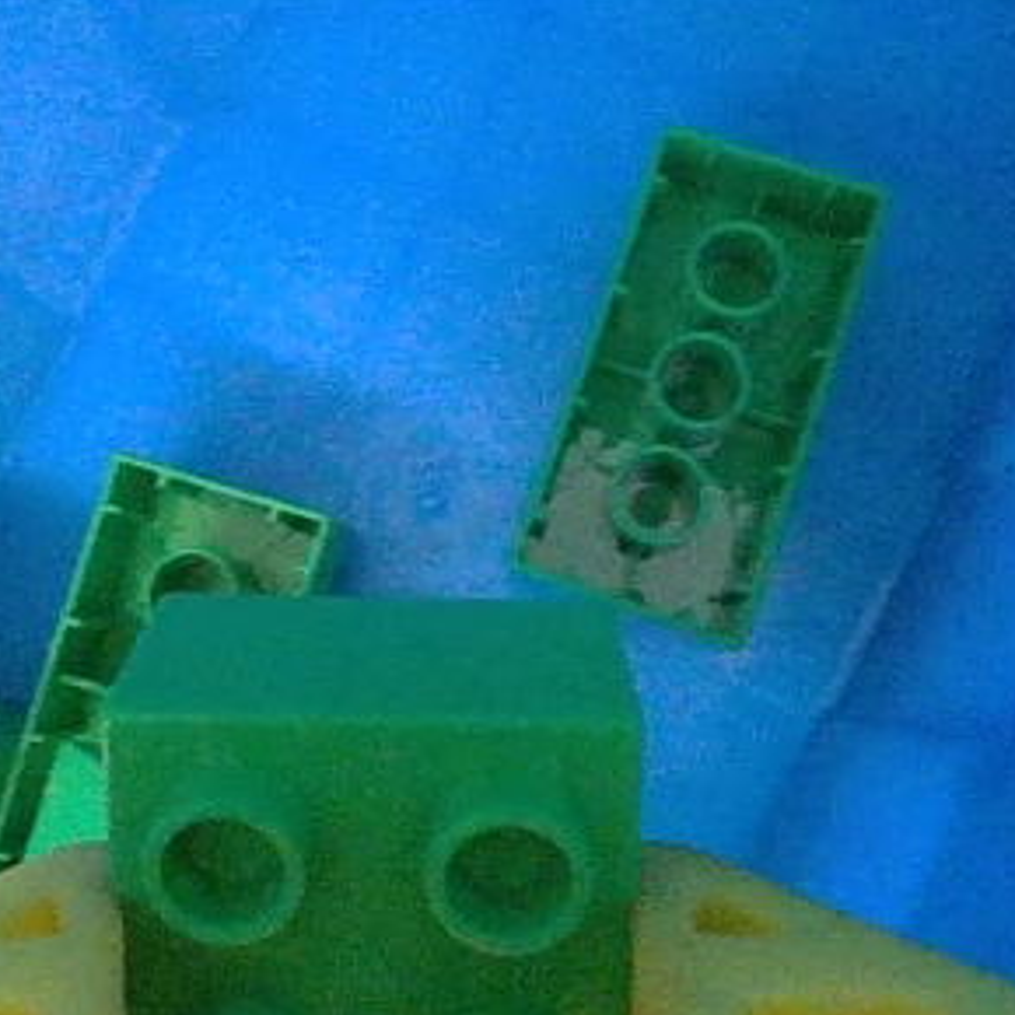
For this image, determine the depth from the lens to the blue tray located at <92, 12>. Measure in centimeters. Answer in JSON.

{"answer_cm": 18.2}

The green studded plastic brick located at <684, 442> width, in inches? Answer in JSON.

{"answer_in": 1.2}

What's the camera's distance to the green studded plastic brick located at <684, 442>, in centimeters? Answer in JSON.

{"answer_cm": 18.2}

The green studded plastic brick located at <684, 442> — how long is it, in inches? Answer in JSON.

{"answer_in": 2.4}

